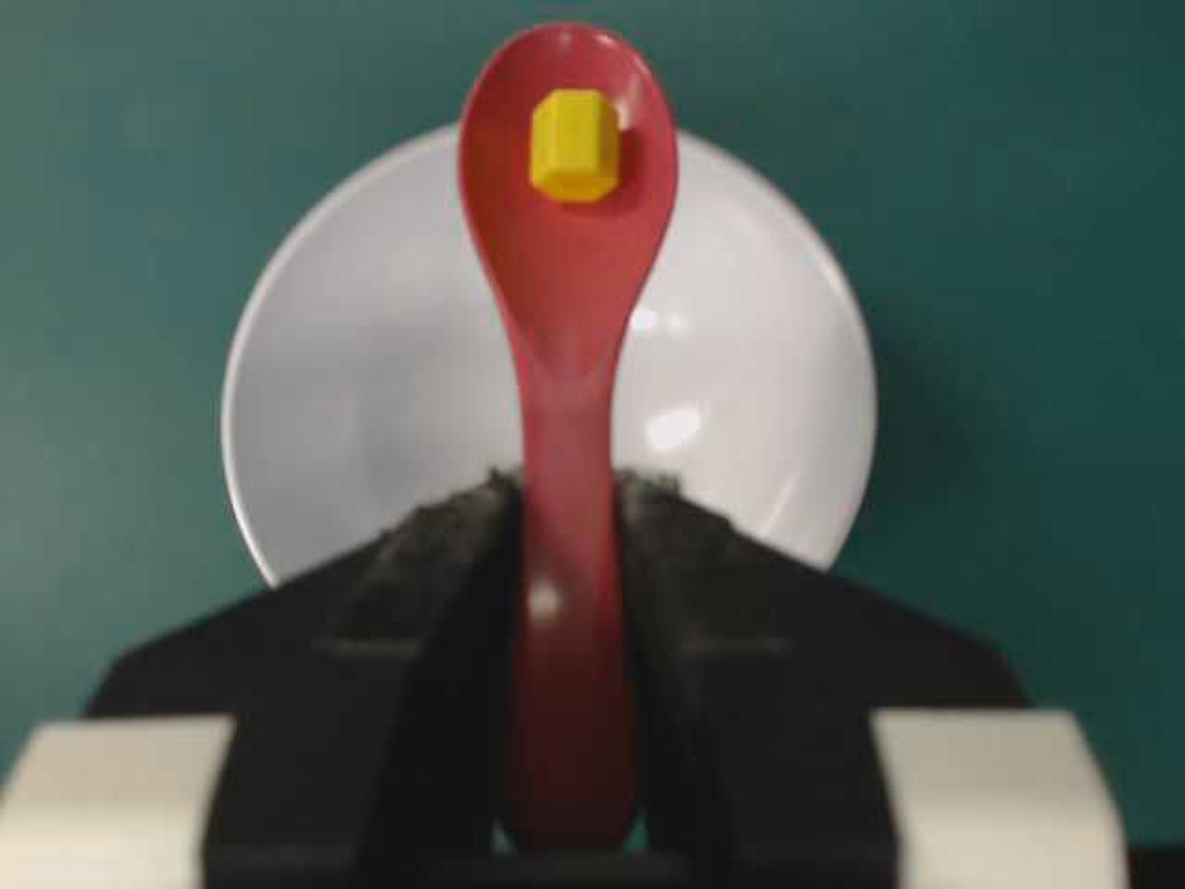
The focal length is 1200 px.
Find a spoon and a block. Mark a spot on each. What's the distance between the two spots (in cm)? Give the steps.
Spoon: pixel (569, 354), depth ≈ 15.7 cm
Block: pixel (571, 147), depth ≈ 15.6 cm
Difference in the image plane ≈ 2.7 cm
Depth difference = 15.7 − 15.6 = 0.1 cm
Total distance = √(difference in the image plane² + depth difference²) = √(2.7² + 0.1²) = 2.7 cm
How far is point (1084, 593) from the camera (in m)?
0.327
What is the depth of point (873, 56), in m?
0.389
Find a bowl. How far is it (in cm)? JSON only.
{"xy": [373, 389], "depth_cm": 32.1}
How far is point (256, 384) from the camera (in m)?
0.289
